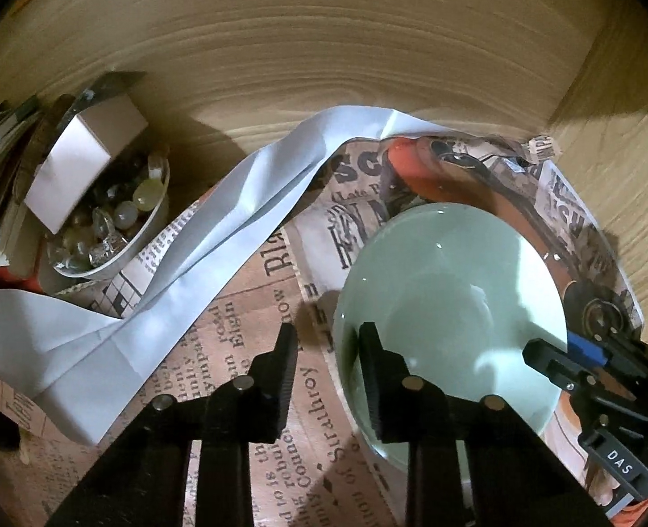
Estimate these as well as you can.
Need depth of the point at [214, 230] from the camera. (Unit: centimeters) Answer in a sentence.
I'd estimate 15.6 centimeters.
Do you think the point at [332, 391] or the point at [289, 265] is closer to the camera? Tell me briefly.
Should be the point at [332, 391].
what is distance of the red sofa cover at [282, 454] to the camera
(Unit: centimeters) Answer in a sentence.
I don't see any red sofa cover in this image.
Give a pixel on the pale green bowl, and its distance along the optical axis in centimeters.
[454, 311], 15.5 centimeters
What's the depth to the creased white paper strip at [222, 221], in centimeters? Tell me briefly.
Roughly 15.8 centimeters from the viewpoint.
